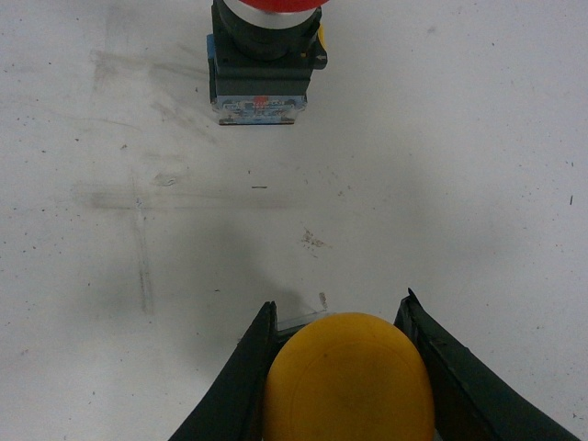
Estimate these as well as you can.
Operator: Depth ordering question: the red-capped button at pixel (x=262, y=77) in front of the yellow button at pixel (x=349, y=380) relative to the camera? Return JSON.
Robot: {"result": false}
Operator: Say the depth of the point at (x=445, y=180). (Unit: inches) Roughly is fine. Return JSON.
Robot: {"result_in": 7}
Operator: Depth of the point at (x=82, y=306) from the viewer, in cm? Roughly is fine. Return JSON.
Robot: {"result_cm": 13}
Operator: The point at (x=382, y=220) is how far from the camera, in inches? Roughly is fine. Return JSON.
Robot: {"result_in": 6}
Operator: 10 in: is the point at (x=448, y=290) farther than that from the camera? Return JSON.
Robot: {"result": false}
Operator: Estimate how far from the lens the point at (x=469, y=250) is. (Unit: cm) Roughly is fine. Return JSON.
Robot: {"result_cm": 16}
